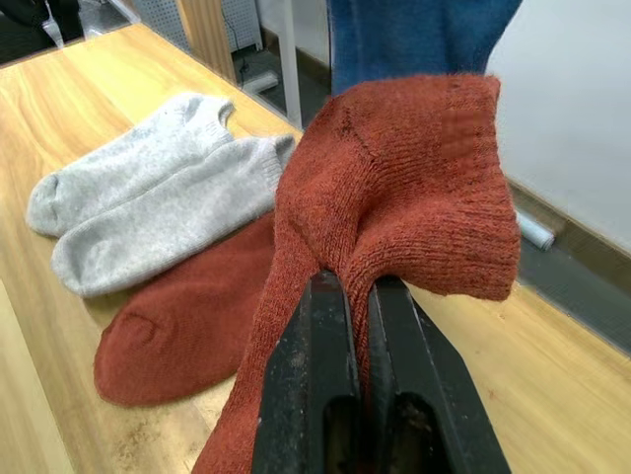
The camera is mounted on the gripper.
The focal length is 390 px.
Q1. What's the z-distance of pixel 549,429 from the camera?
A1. It's roughly 18.7 centimeters from the lens.

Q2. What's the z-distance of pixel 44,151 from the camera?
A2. It's roughly 36.2 centimeters from the lens.

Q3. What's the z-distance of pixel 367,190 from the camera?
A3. It's roughly 9.9 centimeters from the lens.

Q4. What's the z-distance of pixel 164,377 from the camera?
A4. It's roughly 20.7 centimeters from the lens.

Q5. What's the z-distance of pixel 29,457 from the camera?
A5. It's roughly 19.1 centimeters from the lens.

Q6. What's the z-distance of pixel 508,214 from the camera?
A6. It's roughly 8.4 centimeters from the lens.

